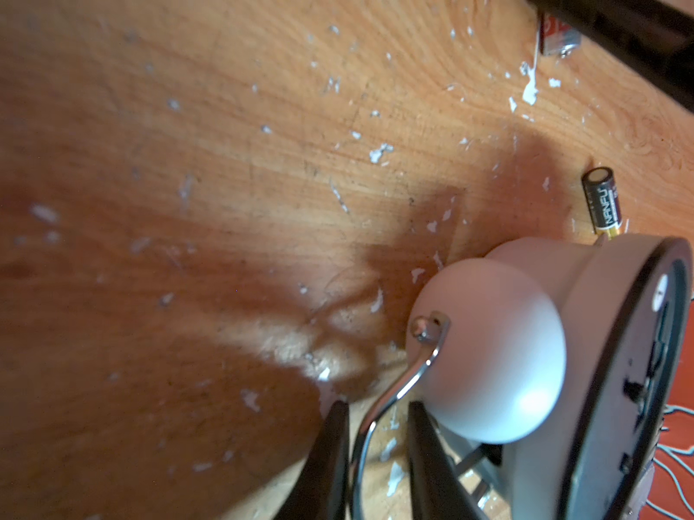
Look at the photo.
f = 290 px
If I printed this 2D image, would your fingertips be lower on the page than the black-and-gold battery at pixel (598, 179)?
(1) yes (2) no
1
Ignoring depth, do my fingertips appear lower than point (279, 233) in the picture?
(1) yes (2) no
1
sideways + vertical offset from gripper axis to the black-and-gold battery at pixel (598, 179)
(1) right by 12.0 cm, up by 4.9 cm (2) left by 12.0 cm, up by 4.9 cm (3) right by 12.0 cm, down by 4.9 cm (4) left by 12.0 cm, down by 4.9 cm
1
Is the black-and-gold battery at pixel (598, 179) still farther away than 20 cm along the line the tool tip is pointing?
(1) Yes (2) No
2
